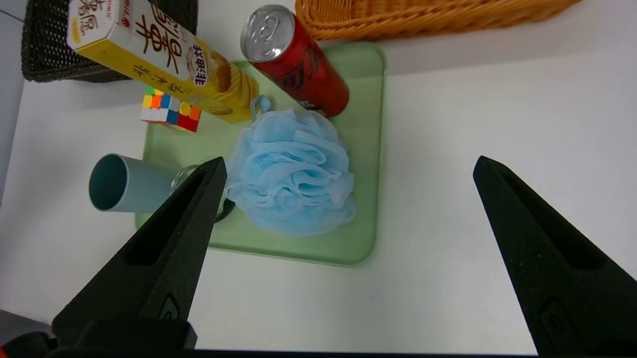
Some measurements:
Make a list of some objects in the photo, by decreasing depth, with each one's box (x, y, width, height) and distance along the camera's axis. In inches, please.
1. black wicker basket: [21, 0, 177, 83]; 21.9 in
2. rubik's cube: [140, 86, 61, 47]; 17.3 in
3. blue cup: [89, 154, 90, 59]; 16.4 in
4. green tray: [143, 43, 242, 223]; 15.6 in
5. blue mesh bath sponge: [226, 96, 129, 140]; 11.6 in
6. red soda can: [240, 5, 109, 112]; 10.5 in
7. yellow snack box: [67, 0, 192, 122]; 10.5 in

